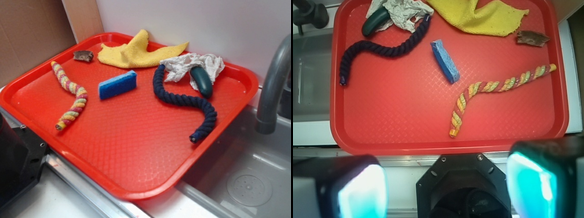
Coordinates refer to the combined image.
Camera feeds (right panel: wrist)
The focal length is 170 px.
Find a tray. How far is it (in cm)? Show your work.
Pixel: (395, 125)
Edges: (331, 76), (562, 64)
Size in the image = √((562 - 331)² + (76 - 64)²) = 231 px
True size ≈ 41.3 cm
Depth = focal length × true size / size in the image = 170 × 41.3 / 231 = 30.4 cm
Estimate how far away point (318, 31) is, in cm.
30.6
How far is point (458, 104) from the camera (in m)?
0.284
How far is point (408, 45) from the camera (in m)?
0.294
